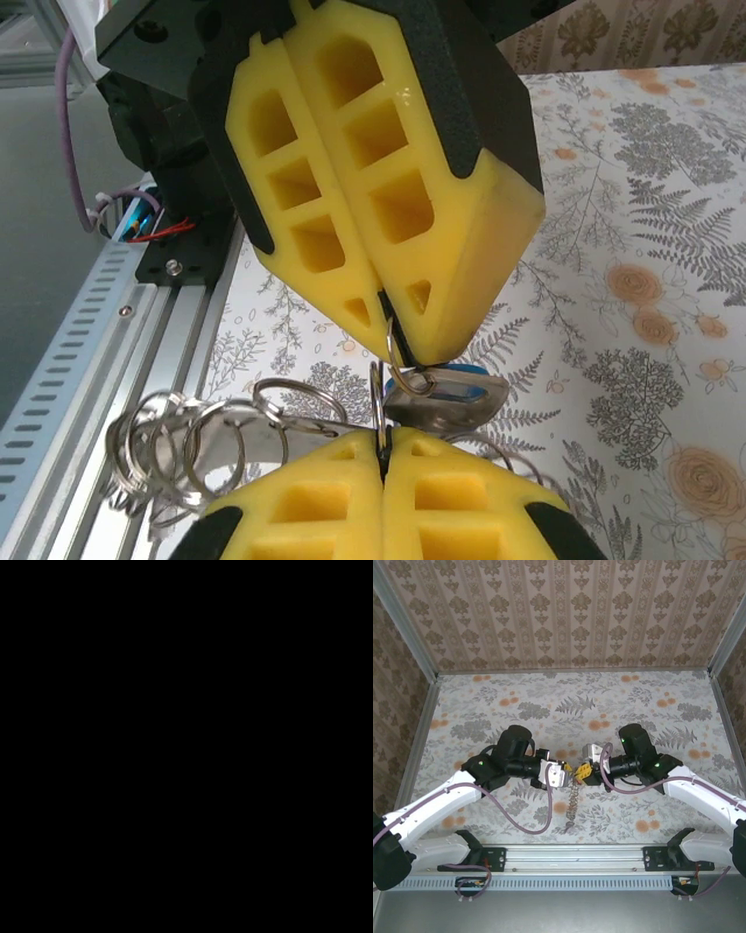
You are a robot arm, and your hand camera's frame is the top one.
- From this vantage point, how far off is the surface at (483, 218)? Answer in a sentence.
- From where the picture was taken, the surface at (483, 218) is about 0.071 m away.
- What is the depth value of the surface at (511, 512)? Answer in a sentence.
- In camera coordinates, the surface at (511, 512) has a depth of 0.061 m.
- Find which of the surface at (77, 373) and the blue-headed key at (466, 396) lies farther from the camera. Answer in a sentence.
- Between the blue-headed key at (466, 396) and the surface at (77, 373), the one that lies farther from the camera is the surface at (77, 373).
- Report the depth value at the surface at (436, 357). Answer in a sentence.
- The estimated depth of the surface at (436, 357) from the camera is 0.084 m.
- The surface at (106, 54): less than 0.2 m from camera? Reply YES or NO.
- YES
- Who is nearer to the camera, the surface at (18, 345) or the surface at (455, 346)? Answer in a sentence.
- Of the two, the surface at (18, 345) and the surface at (455, 346), the one nearest the camera is the surface at (455, 346).
